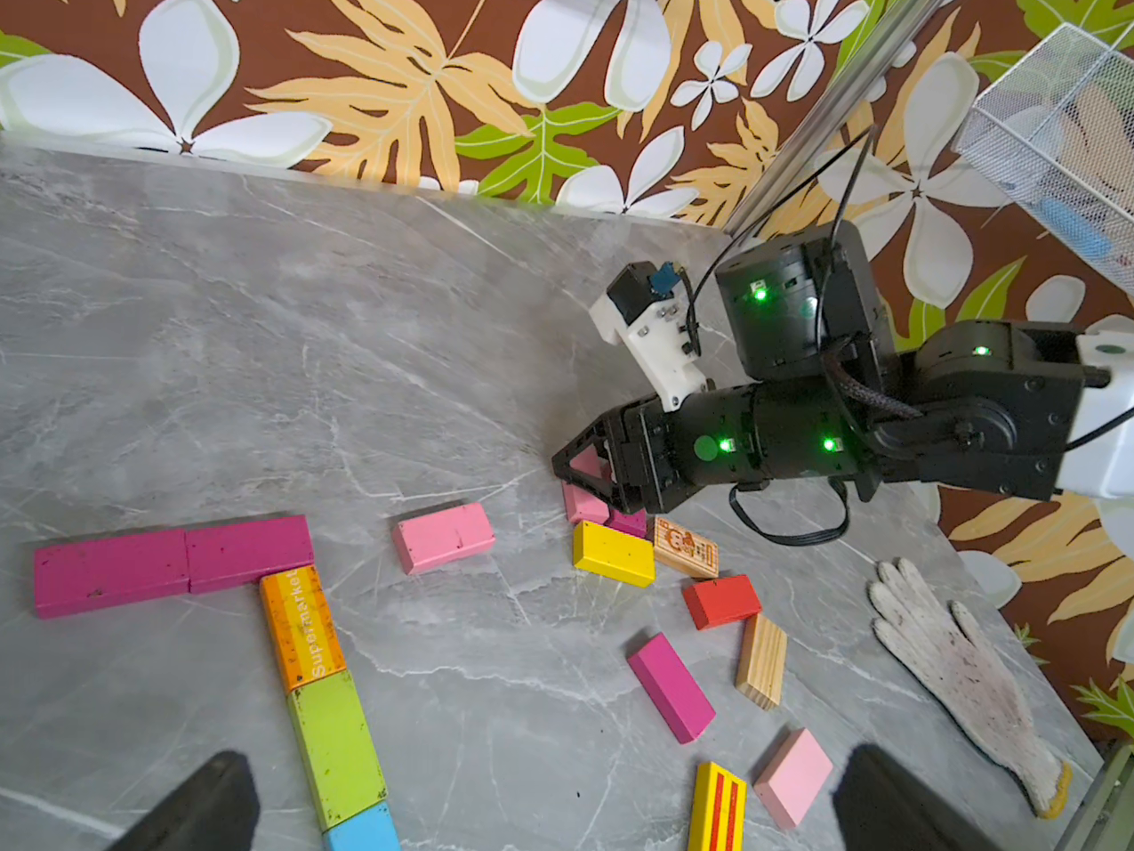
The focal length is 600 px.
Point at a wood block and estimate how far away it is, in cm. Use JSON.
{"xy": [295, 603], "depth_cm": 31.5}
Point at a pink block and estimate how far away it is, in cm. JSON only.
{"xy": [657, 666], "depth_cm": 39.7}
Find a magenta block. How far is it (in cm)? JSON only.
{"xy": [237, 555], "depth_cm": 31.5}
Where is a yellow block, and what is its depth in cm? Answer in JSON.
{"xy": [615, 555], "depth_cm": 43.1}
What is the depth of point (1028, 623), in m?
0.683
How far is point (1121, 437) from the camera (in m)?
0.248
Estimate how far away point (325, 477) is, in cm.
37.7
